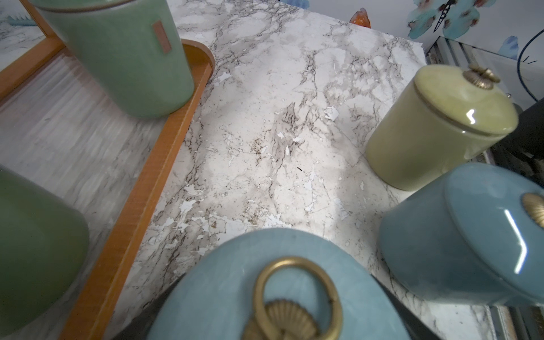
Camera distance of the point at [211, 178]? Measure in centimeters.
Roughly 17.8 centimeters from the viewpoint.
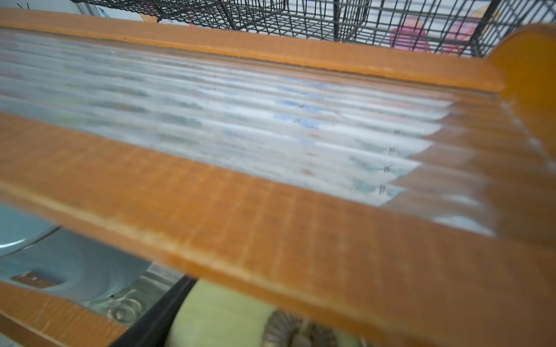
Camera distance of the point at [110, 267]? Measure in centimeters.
Roughly 12.7 centimeters from the viewpoint.
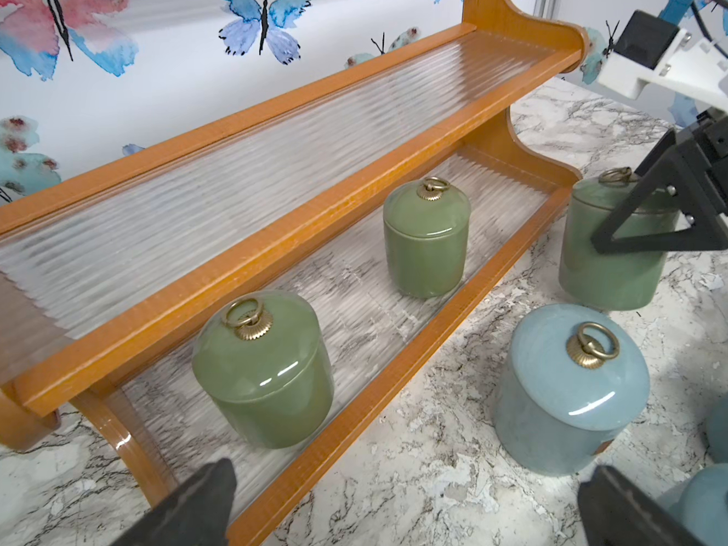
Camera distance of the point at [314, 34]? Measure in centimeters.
Roughly 54.8 centimeters from the viewpoint.
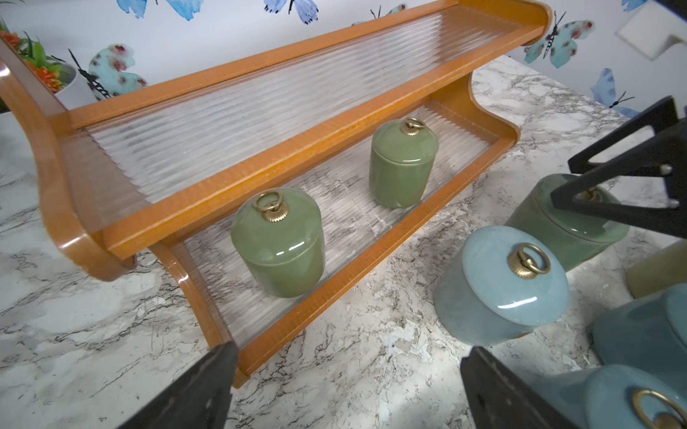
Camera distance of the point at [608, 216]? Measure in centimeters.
Roughly 17.8 centimeters from the viewpoint.
